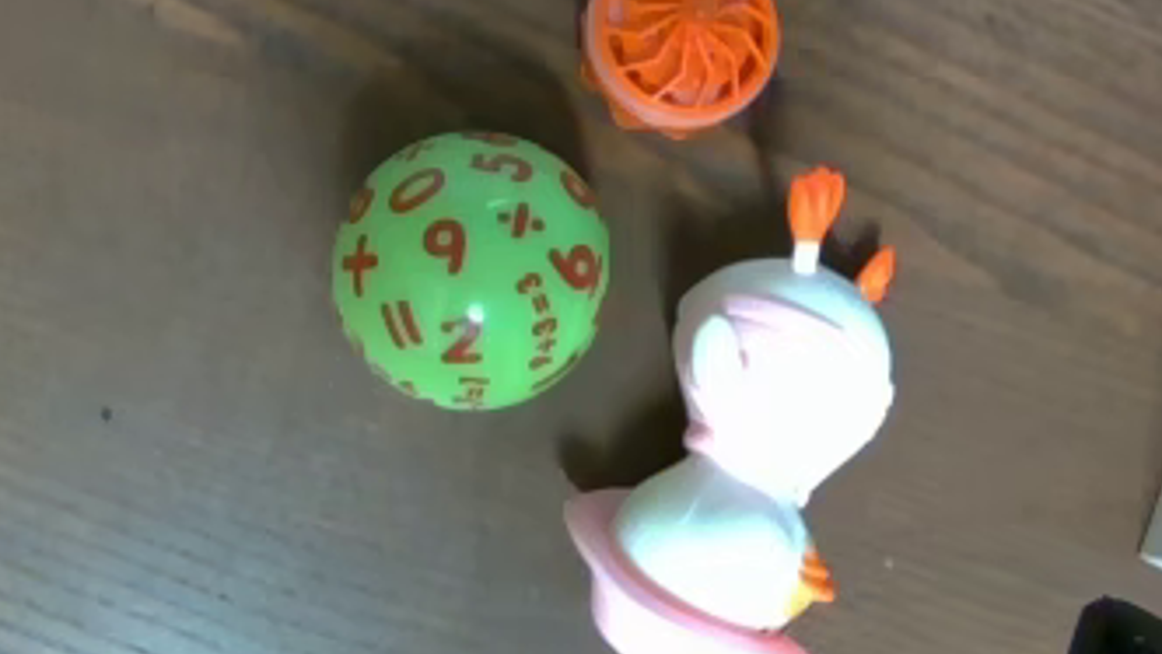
the green ball-like toy near (470, 239) camera range: 242mm
true width of the green ball-like toy near (470, 239): 61mm
the small orange round toy near (680, 15) distance to camera: 297mm
